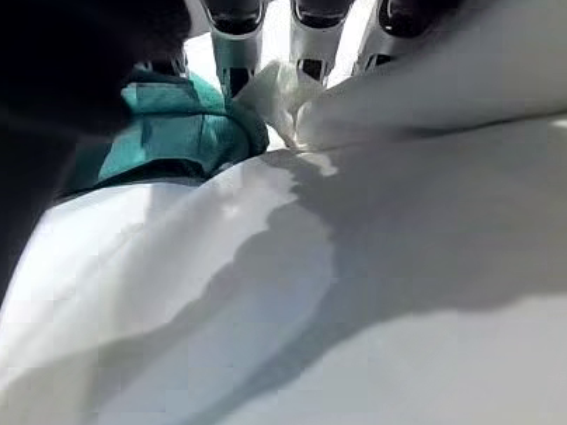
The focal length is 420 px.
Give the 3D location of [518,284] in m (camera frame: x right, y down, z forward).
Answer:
(0.036, 0.011, 0.066)

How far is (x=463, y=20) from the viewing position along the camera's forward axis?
0.077 meters

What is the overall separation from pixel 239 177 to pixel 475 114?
0.054 m

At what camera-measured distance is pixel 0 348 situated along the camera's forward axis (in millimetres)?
94

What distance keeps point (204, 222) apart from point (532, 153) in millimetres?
74

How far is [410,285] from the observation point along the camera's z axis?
0.225 feet

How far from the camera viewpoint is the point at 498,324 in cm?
6.0

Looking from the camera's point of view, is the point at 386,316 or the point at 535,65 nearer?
the point at 386,316

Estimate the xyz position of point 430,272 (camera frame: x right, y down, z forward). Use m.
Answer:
(0.024, 0.010, 0.070)

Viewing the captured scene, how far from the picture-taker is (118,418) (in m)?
0.067

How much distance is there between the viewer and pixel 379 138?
0.104 m

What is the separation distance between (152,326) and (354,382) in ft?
0.133

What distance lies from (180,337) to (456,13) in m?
0.077

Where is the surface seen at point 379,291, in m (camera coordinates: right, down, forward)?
(0.016, 0.013, 0.069)

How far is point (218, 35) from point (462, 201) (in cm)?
7.5

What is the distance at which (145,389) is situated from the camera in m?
0.070

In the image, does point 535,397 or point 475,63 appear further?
point 475,63

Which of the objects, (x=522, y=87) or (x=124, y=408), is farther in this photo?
(x=522, y=87)

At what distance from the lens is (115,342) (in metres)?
0.079

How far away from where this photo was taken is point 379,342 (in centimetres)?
6.3
